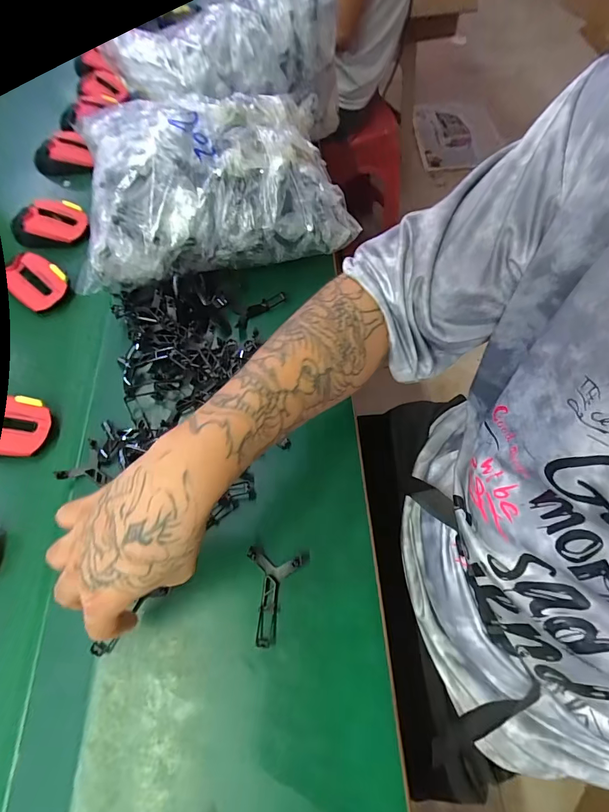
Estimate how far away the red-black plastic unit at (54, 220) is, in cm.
56.1
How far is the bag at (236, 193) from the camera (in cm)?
47.4
